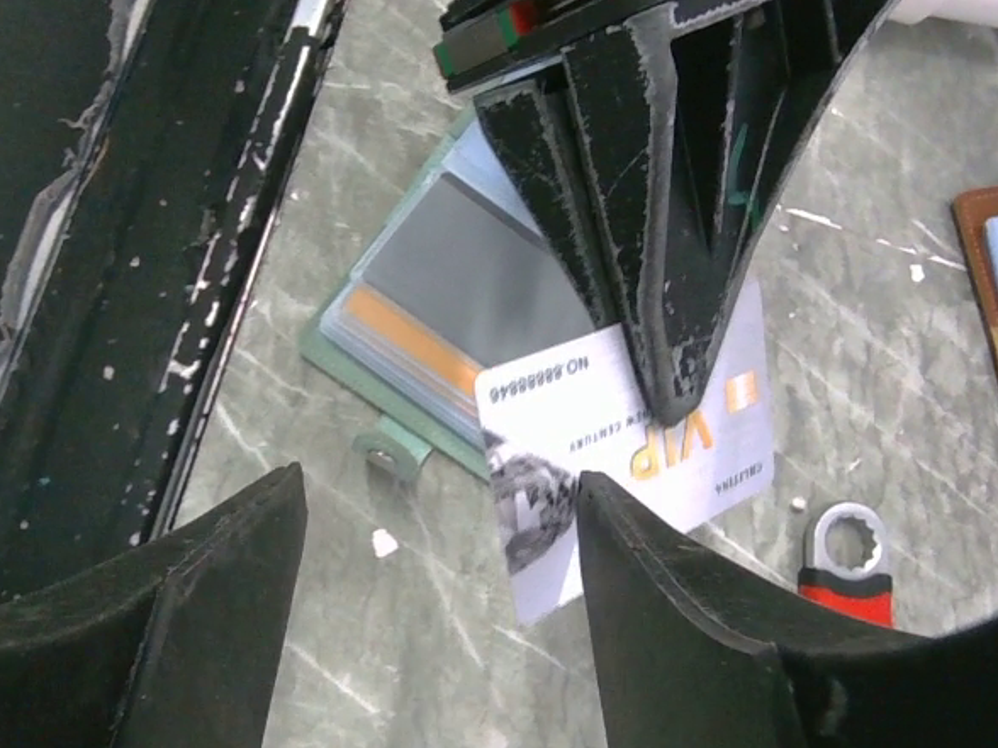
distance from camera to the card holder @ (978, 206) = 0.302 m
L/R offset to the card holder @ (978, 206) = Right by 0.218 m
